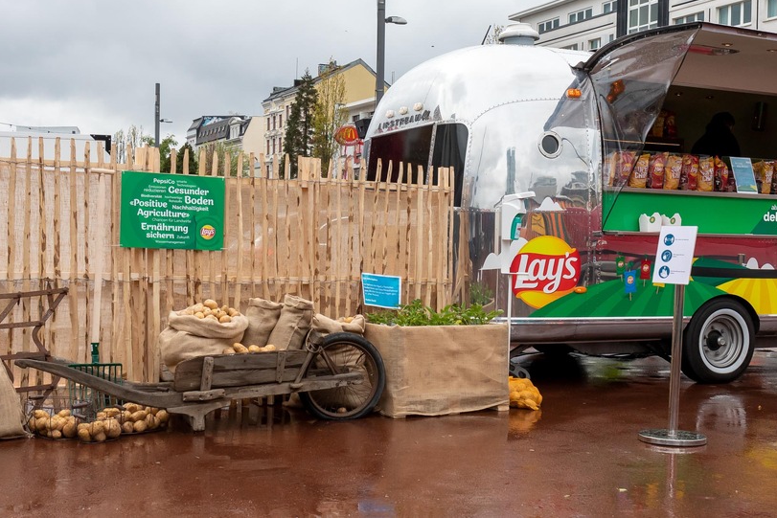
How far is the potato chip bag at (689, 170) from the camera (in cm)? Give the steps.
Opposite edges: (691, 155), (688, 190)
Physical size ~ 35.8 cm
Size in the image = sqrt((691 - 688)**2 + (190 - 155)**2) = 35 px
Focal length ~ 1030 px
Distance from the camera = focal length * physical size / size in the image = 1030 * 35.8 / 35 = 1053.5 cm
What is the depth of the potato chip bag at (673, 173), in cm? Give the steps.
Opposite edges: (675, 153), (671, 189)
Physical size ~ 35.7 cm
Size in the image = sqrt((675 - 671)**2 + (189 - 153)**2) = 36 px
Distance from the camera = focal length * physical size / size in the image = 1030 * 35.7 / 36 = 1021.4 cm
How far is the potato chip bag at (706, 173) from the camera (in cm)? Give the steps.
Opposite edges: (707, 156), (705, 191)
Physical size ~ 35.8 cm
Size in the image = sqrt((707 - 705)**2 + (191 - 156)**2) = 35 px
Distance from the camera = focal length * physical size / size in the image = 1030 * 35.8 / 35 = 1053.5 cm
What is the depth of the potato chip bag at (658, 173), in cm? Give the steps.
Opposite edges: (659, 152), (654, 188)
Physical size ~ 35.7 cm
Size in the image = sqrt((659 - 654)**2 + (188 - 152)**2) = 36 px
Distance from the camera = focal length * physical size / size in the image = 1030 * 35.7 / 36 = 1021.4 cm
